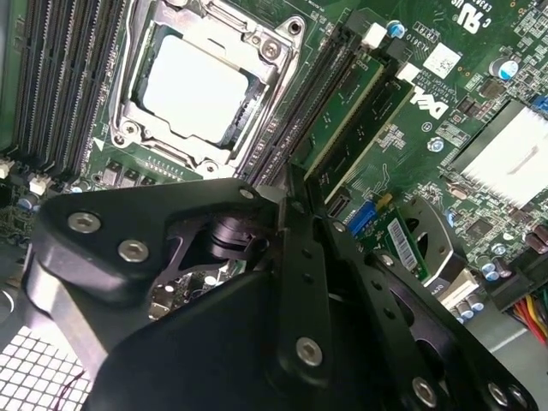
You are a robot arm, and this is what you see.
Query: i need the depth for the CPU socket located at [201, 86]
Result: 16.1 cm
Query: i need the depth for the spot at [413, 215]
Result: 16.4 cm
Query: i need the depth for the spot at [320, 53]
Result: 15.6 cm
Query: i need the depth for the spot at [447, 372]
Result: 9.0 cm
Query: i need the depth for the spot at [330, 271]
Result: 10.7 cm
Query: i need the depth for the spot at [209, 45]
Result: 15.2 cm
